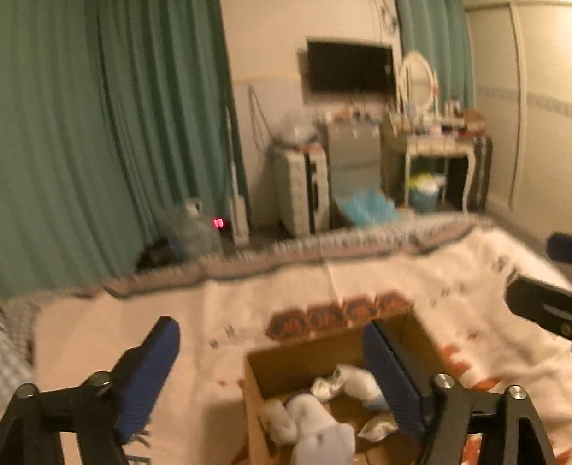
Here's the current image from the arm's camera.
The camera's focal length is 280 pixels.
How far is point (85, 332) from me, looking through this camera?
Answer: About 0.390 meters from the camera.
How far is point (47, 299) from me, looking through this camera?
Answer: About 0.486 meters from the camera.
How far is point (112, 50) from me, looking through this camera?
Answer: About 1.408 meters from the camera.
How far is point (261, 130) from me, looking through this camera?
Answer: About 1.960 meters from the camera.
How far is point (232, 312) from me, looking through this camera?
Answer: About 0.486 meters from the camera.
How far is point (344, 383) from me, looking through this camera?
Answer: About 0.326 meters from the camera.
